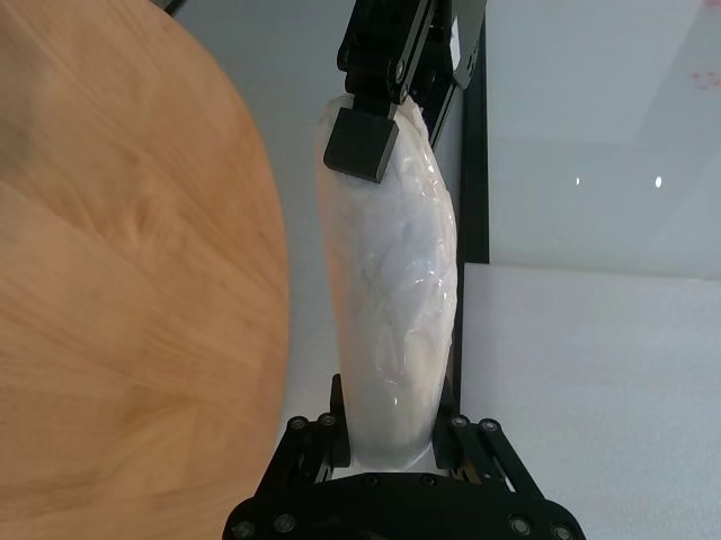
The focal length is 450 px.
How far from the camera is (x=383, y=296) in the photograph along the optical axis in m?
0.139

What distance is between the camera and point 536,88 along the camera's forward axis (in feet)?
3.422

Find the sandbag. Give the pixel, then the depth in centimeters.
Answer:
(394, 282), 13.8 centimeters

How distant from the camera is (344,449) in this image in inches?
5.54

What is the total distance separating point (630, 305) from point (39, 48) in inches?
30.06

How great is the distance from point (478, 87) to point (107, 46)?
0.963 m

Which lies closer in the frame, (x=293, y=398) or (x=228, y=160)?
(x=228, y=160)

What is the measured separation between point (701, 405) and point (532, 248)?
33.1 centimetres

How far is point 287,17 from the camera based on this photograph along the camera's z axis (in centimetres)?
131.3

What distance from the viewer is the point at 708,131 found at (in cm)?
91.3

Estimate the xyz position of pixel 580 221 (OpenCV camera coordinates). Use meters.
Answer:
(0.401, -0.094, 0.805)

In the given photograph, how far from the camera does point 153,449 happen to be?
13.37 inches

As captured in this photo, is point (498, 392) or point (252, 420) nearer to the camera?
point (252, 420)

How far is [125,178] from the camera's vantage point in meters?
0.288

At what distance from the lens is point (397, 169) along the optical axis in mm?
136

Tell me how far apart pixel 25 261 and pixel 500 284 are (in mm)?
643

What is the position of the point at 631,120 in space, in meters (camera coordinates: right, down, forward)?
(0.584, -0.327, 0.948)
